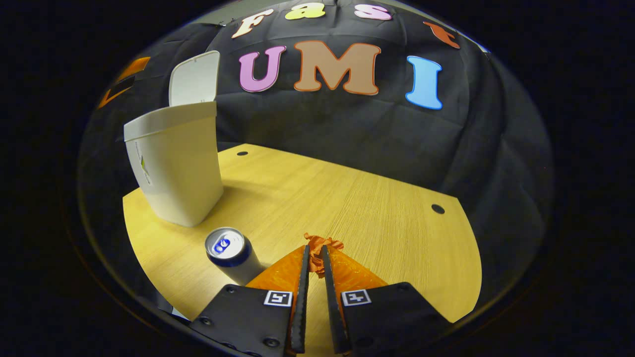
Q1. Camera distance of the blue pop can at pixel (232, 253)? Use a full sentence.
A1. The photo places the blue pop can at pixel (232, 253) at a depth of 136 millimetres.

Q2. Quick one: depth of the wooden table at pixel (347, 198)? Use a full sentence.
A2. The camera depth at the wooden table at pixel (347, 198) is 399 millimetres.

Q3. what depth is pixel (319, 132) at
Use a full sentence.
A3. The photo places pixel (319, 132) at a depth of 613 millimetres.

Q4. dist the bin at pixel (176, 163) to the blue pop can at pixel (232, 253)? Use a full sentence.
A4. The distance of the bin at pixel (176, 163) from the blue pop can at pixel (232, 253) is about 194 millimetres.

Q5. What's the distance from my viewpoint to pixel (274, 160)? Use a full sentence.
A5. Judging by eye, pixel (274, 160) is 587 millimetres from the camera.

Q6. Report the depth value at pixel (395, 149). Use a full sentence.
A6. From where the picture was taken, pixel (395, 149) is about 539 millimetres away.

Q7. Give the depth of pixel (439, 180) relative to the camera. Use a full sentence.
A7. The range from the camera to pixel (439, 180) is 520 millimetres.

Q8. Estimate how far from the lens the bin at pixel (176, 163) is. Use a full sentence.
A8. Seen from the camera, the bin at pixel (176, 163) lies at a depth of 188 millimetres.

